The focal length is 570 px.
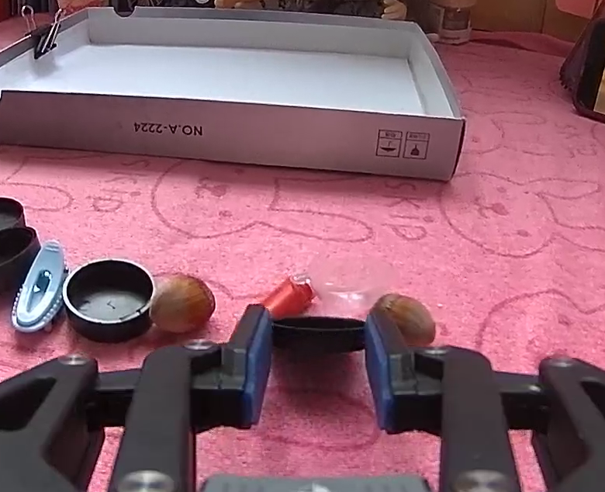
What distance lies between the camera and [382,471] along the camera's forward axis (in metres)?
0.156

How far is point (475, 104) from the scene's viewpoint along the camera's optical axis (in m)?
0.406

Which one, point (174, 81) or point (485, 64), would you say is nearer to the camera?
point (174, 81)

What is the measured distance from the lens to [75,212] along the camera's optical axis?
0.253m

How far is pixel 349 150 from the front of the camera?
0.292 metres

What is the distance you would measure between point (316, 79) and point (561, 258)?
0.243m

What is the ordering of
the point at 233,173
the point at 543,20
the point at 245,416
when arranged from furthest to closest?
the point at 543,20 → the point at 233,173 → the point at 245,416

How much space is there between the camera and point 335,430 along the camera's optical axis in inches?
6.63

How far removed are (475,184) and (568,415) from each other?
241 mm

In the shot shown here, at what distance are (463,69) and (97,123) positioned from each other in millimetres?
329

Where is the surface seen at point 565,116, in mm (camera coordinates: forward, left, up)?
(401, -201, 95)

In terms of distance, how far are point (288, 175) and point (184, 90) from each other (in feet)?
0.447

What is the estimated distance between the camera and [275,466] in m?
0.157

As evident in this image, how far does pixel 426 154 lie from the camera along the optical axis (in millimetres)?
290

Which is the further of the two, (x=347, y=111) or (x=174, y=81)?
(x=174, y=81)

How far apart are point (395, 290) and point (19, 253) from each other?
0.476 feet

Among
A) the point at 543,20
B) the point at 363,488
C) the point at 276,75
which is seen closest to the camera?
the point at 363,488

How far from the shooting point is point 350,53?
47.8 cm

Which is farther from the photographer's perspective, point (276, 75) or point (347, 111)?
point (276, 75)

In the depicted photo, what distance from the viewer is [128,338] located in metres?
0.192

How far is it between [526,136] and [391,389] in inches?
12.26

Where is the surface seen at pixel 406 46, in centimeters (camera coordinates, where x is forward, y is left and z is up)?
(47.3, -9.0, 17.1)

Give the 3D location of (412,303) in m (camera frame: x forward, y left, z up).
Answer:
(0.194, -0.037, -0.020)
